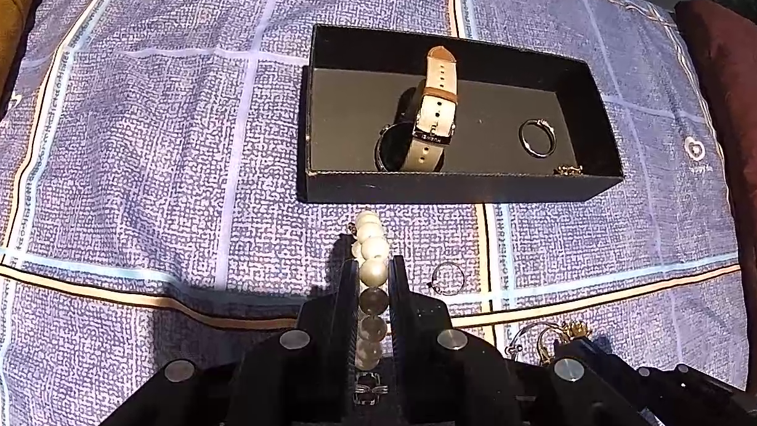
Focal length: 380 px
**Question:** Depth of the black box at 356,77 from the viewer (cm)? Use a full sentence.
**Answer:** The black box at 356,77 appears at a camera distance of 24.7 centimetres.

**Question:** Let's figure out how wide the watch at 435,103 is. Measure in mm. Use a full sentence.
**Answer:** To grasp the watch at 435,103, the gripper must open about 20 millimetres.

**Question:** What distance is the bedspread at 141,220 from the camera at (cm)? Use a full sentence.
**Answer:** Seen from the camera, the bedspread at 141,220 lies at a depth of 17.7 centimetres.

